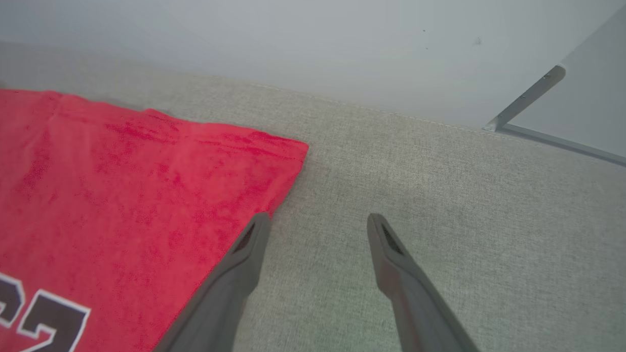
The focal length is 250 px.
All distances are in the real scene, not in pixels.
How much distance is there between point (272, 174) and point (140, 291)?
4.79 inches

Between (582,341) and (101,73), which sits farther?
(101,73)

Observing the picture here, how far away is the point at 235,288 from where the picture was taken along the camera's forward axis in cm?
7.2

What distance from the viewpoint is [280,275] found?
173 millimetres

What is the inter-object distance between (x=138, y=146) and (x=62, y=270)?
105mm

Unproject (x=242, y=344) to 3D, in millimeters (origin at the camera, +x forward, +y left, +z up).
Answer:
(159, 45, -108)

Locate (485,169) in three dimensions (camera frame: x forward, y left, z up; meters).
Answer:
(0.212, -0.148, 0.006)

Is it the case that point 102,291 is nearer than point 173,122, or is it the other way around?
point 102,291

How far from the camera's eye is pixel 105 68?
25.6 cm

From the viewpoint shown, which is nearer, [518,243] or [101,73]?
[518,243]

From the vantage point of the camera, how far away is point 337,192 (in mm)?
197

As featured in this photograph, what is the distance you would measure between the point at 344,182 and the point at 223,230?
9.9 centimetres

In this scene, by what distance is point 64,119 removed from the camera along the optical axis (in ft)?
0.70

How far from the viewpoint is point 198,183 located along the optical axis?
200mm

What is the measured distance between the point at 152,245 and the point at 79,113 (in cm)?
14.7

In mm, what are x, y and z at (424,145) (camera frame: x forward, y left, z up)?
(218, -98, 27)

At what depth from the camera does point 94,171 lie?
0.661 ft

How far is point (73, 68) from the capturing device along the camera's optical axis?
256 millimetres

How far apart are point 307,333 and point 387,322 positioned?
5.4 centimetres

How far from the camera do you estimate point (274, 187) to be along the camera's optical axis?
7.71 inches

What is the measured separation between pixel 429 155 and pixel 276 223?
0.14 meters
